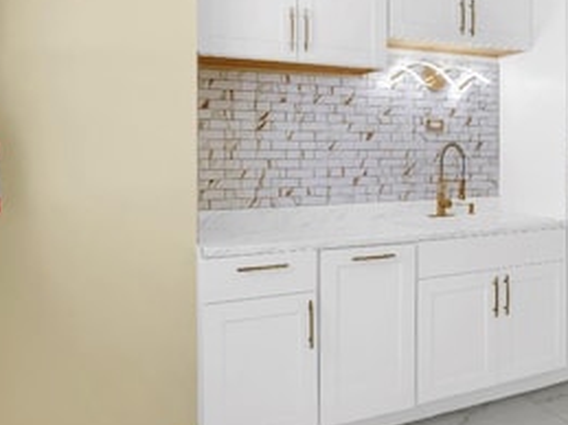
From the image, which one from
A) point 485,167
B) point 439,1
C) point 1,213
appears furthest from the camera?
point 485,167

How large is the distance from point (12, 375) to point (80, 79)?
1136 mm

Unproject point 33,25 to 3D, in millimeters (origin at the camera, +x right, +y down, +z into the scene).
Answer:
(-890, -712, 2547)

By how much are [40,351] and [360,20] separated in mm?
1983

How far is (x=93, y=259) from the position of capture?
2657 millimetres

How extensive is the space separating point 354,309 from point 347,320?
0.06 m

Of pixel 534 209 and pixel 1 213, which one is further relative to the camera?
pixel 534 209

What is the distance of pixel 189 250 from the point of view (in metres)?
2.74

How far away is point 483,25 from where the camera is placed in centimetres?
326

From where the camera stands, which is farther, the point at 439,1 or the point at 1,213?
the point at 439,1

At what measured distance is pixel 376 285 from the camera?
9.32ft

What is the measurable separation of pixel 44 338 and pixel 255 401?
834 millimetres

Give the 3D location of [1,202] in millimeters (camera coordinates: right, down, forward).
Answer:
(-988, -49, 2580)

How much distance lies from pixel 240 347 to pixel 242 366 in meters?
0.08

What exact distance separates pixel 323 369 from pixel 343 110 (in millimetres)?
1409

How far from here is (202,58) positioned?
118 inches

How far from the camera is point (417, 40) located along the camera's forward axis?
3187 millimetres

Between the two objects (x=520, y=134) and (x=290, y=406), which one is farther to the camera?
(x=520, y=134)

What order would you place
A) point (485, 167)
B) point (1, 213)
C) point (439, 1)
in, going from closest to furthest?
1. point (1, 213)
2. point (439, 1)
3. point (485, 167)

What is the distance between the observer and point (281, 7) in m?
2.90

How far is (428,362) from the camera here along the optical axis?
9.65 ft

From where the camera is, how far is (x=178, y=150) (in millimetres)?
2700

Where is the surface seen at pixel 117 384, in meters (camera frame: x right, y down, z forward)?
(-0.61, 0.67, 2.72)
